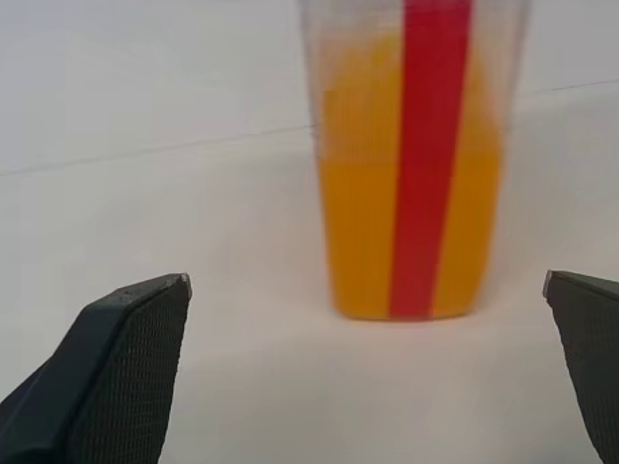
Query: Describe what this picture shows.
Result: A blurry orange object with a red vertical stripe and a clear-looking upper part stands on a white surface, with two dark gripper fingers at the sides of the view.
Query: What's the distance to the spot at <454, 406> from the camera position?
Result: about 121 mm
Query: I'm trying to figure out if the spot at <438, 342> or the spot at <152, 283> is closer to the camera. Which?
Result: the spot at <152, 283>
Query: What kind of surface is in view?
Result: A plain white surface
Query: Could you tell me how far apart the spot at <425, 214> and the spot at <474, 421> really are?
Result: about 48 mm
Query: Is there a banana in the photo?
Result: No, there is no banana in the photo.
